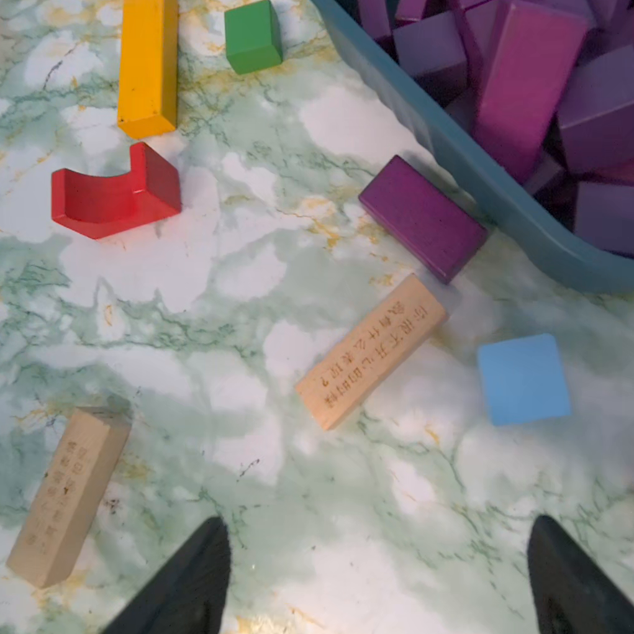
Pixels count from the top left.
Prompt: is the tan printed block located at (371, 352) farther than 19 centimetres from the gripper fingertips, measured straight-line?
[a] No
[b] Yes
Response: a

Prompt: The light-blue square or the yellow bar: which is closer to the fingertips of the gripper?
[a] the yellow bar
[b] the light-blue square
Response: b

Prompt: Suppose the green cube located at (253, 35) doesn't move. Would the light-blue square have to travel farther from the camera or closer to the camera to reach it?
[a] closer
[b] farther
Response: b

